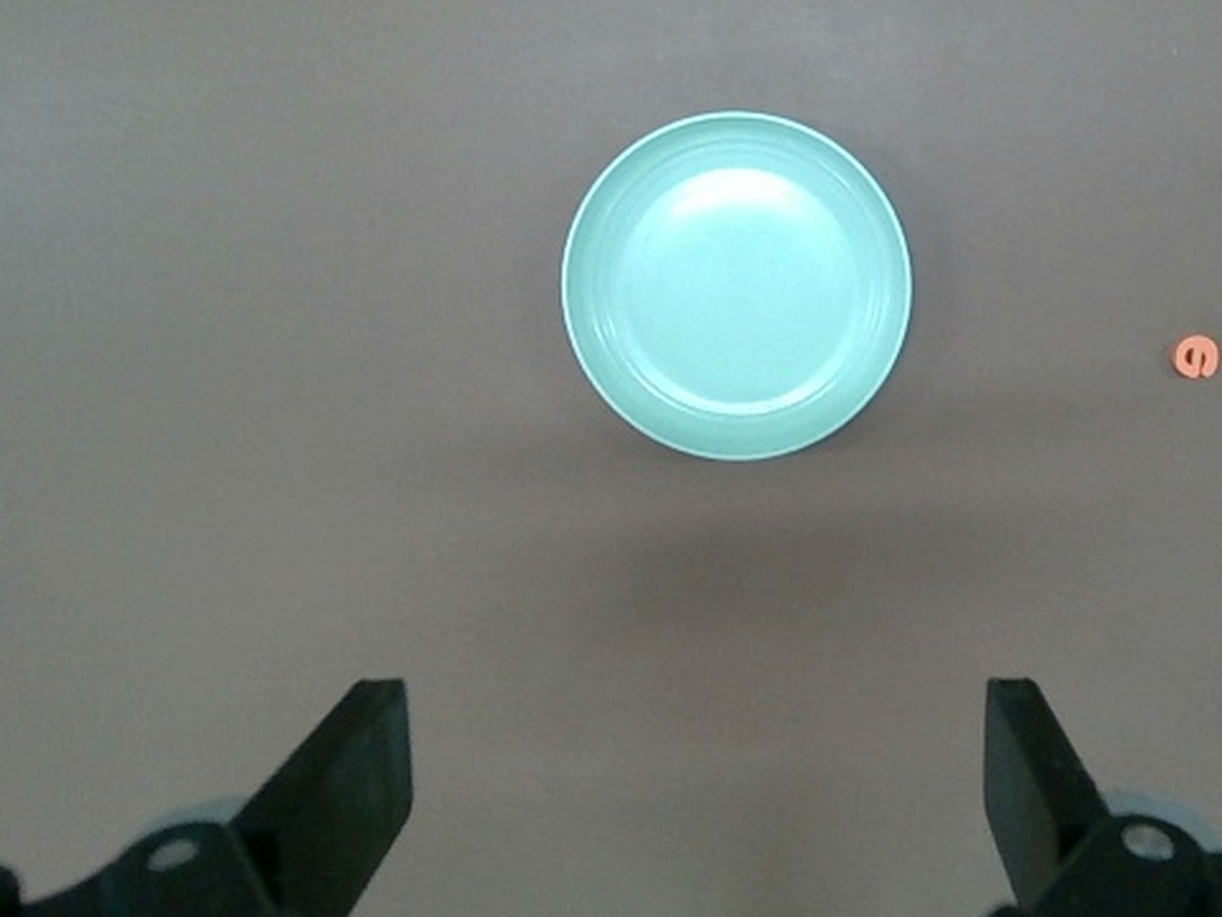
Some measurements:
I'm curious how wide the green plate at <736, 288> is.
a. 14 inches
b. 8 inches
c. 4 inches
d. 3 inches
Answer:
b
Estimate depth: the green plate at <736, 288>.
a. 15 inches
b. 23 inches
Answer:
b
